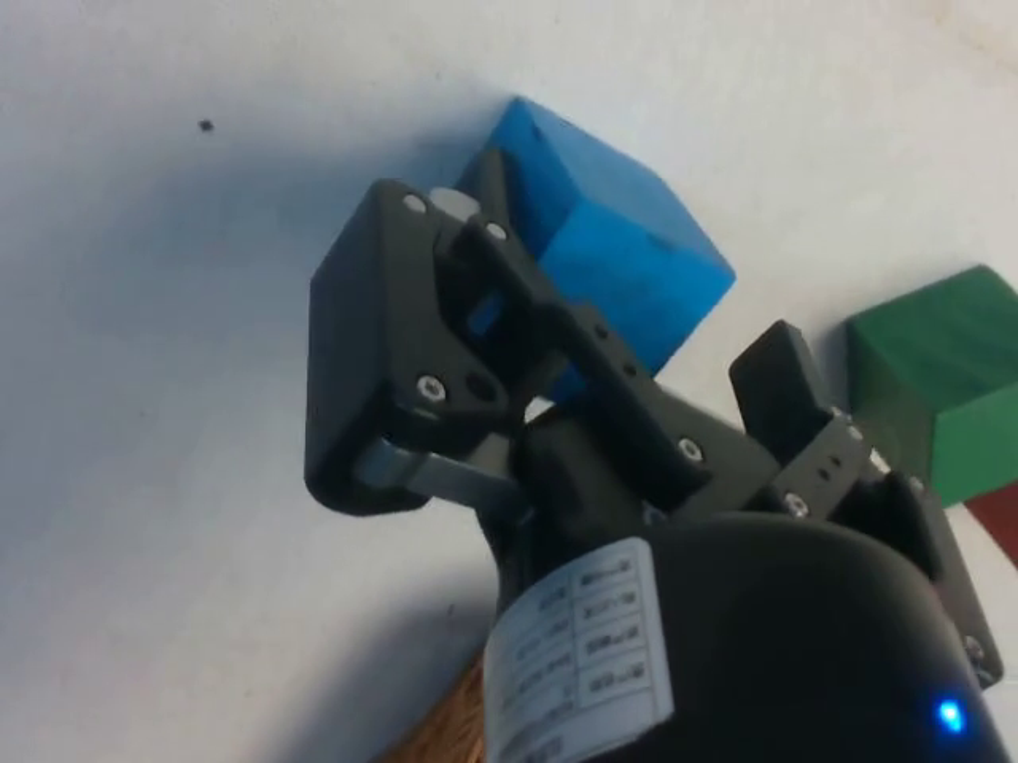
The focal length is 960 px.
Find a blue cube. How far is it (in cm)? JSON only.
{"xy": [613, 239], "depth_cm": 20.6}
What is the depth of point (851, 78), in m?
0.258
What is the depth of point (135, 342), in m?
0.250
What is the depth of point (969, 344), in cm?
29.7
